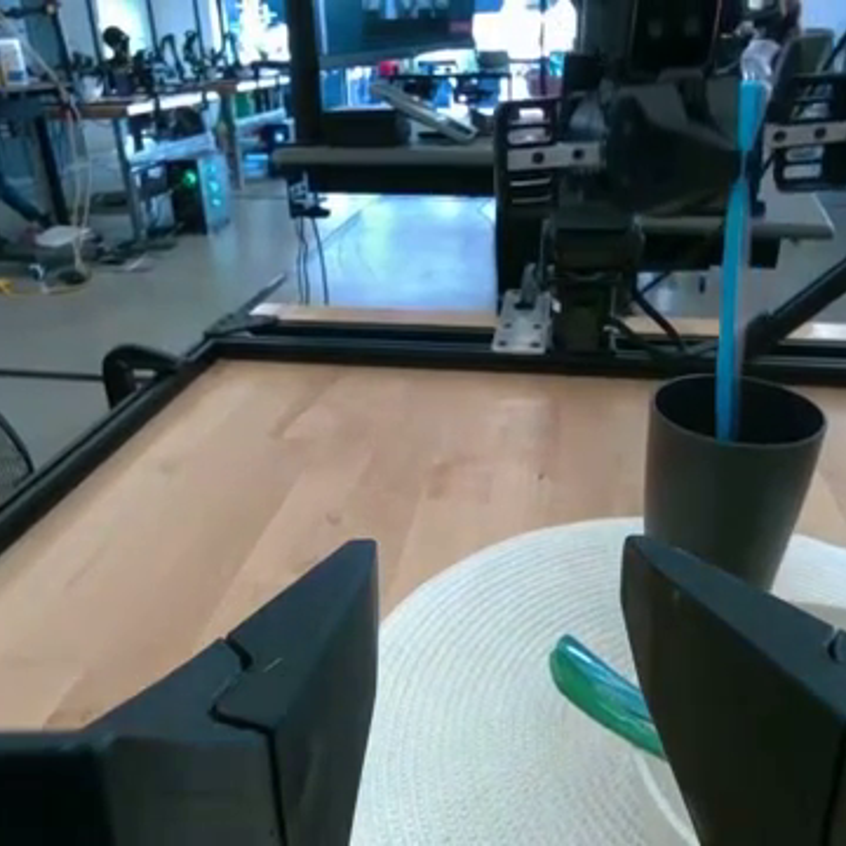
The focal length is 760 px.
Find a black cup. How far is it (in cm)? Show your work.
Pixel: (729, 485)
Opposite edges: (650, 447), (804, 498)
Span in the image = √((804 − 650)² + (498 − 447)²) = 162 px
Actual span ≈ 6.8 cm
Distance = focal length × actual span ÷ span in the image = 760 × 6.8 ÷ 162 = 31.9 cm
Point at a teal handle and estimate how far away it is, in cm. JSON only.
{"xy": [593, 685], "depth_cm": 25.2}
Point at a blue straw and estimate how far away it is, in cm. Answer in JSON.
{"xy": [750, 95], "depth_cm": 32.1}
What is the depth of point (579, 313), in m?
0.715
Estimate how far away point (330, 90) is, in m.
1.149
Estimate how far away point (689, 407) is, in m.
0.379
